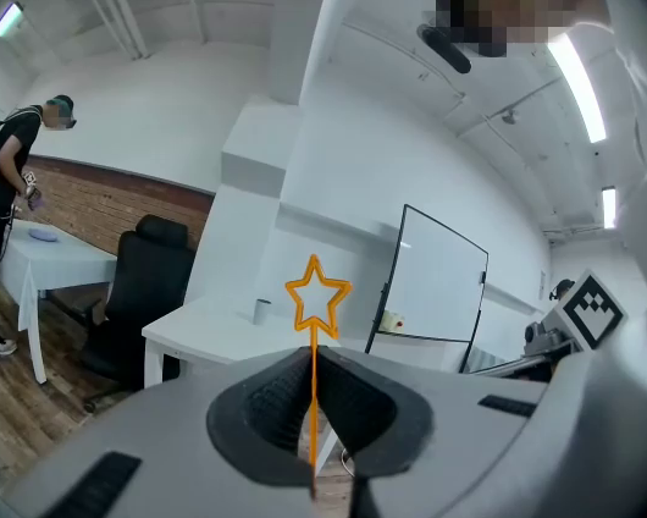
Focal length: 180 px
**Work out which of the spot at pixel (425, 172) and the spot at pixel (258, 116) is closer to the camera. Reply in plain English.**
I'd say the spot at pixel (258, 116).

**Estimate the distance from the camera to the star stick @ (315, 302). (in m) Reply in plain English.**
Looks like 1.35 m.

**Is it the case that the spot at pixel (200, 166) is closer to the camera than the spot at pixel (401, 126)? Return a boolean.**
true

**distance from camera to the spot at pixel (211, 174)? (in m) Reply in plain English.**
About 1.06 m.

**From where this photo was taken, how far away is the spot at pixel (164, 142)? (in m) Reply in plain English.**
Somewhere near 0.95 m.

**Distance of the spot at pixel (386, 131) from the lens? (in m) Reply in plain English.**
Roughly 1.43 m.

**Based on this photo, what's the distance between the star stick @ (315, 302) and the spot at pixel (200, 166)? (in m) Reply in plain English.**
Estimated: 1.28 m.

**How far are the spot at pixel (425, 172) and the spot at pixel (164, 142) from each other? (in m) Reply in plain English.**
Somewhere around 2.20 m.

